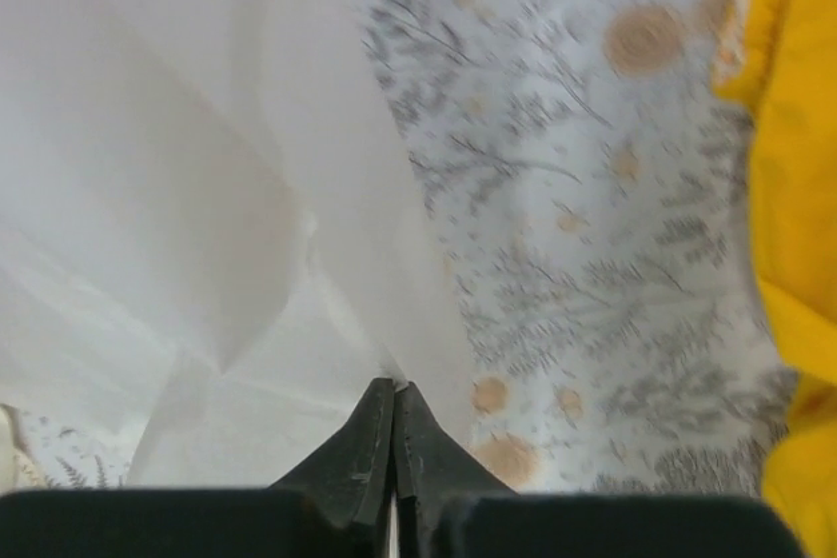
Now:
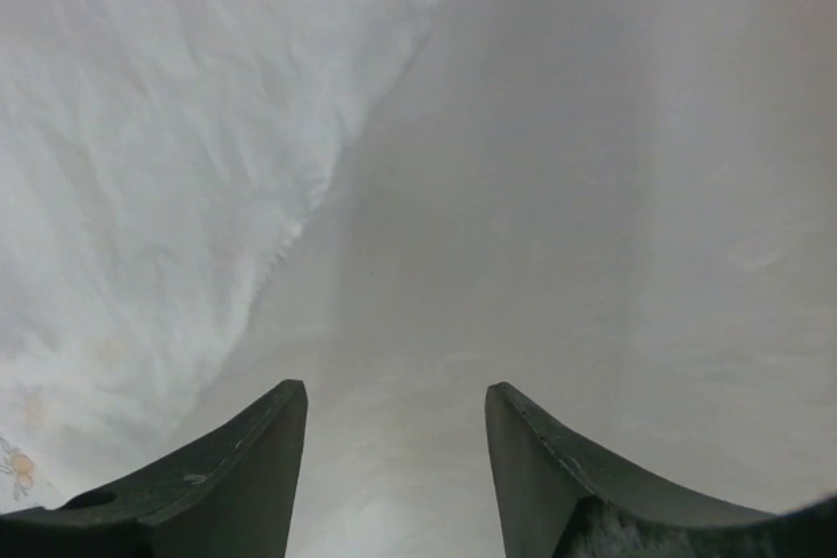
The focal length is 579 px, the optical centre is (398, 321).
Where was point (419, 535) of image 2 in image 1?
hidden
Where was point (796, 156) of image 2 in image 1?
[697, 233]
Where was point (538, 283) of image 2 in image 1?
[526, 342]
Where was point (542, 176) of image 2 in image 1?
[519, 266]
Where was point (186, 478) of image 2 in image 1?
on the gripper
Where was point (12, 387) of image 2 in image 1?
[164, 450]
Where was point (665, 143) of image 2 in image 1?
[601, 234]
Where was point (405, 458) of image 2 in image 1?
hidden
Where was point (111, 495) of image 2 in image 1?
on the gripper
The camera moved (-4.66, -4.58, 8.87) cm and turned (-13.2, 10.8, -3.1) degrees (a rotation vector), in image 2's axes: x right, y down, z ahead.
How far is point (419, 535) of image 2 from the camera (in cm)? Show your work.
In image 1: hidden, so can't triangulate
Estimated depth ≈ 27.4 cm
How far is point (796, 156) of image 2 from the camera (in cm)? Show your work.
In image 1: (697, 233)
Lens distortion: small
Corrected for the turn = (697, 233) rotated by (13.2, -10.8, 3.1) degrees = (590, 115)
Disparity in x = 590 − 796 = -206 px
Pixels from centre = 590 − 398 = 192 px
Depth = (focal length × move right − pixels from centre × move ahead) / disparity = (579 × (-4.66) − 192 × 8.87) / (-206) = (-2698.14 − 1703.04) / (-206) = -4401.18 / (-206) = 21.4 cm
